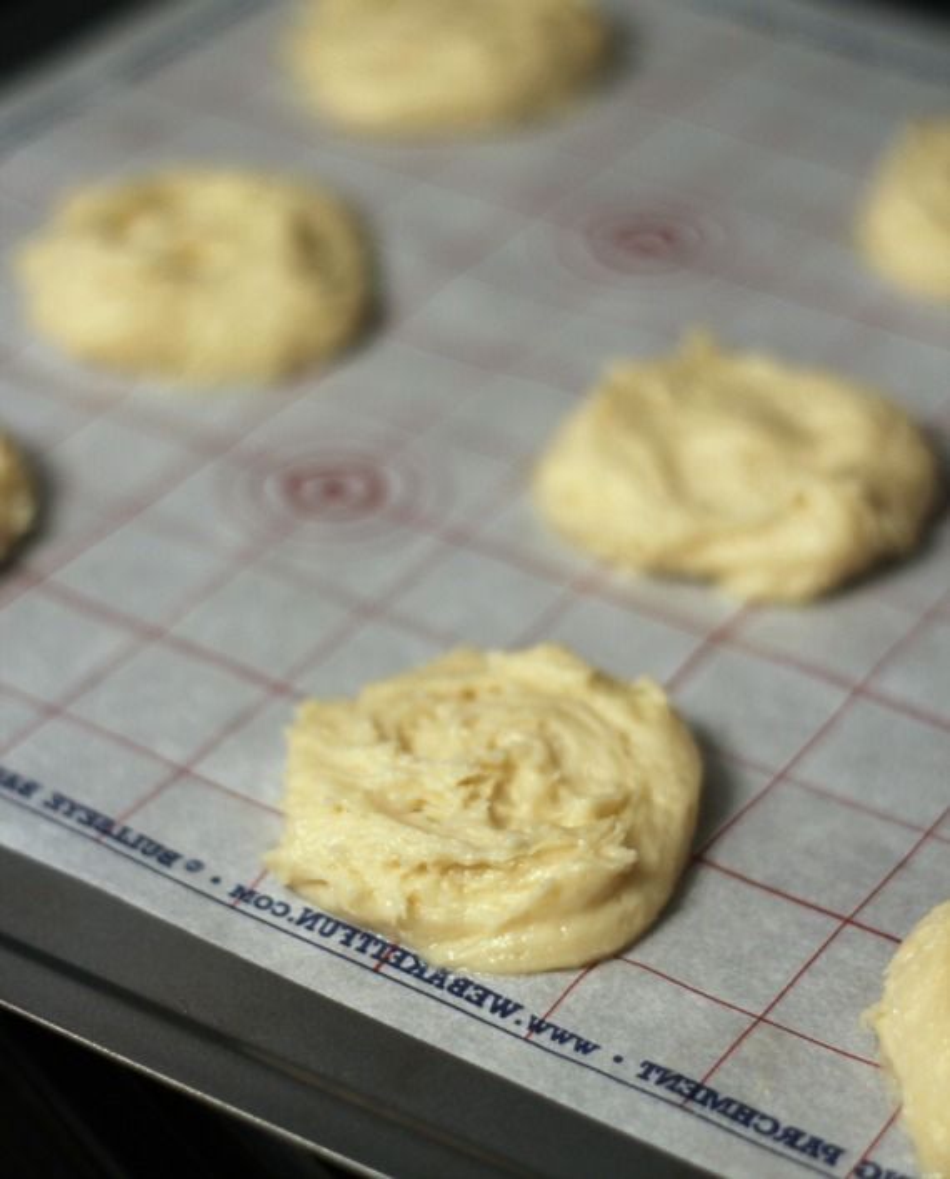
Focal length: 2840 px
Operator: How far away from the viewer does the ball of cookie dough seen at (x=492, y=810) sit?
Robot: Roughly 0.402m.
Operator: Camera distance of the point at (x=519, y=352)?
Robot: The camera is 0.511m from the point at (x=519, y=352).
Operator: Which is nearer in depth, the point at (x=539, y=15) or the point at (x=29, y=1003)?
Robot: The point at (x=29, y=1003) sits closer.
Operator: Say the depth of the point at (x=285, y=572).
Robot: It's 0.461m away.
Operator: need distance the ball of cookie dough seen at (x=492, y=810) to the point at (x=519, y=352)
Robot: Around 0.132m, point to point.
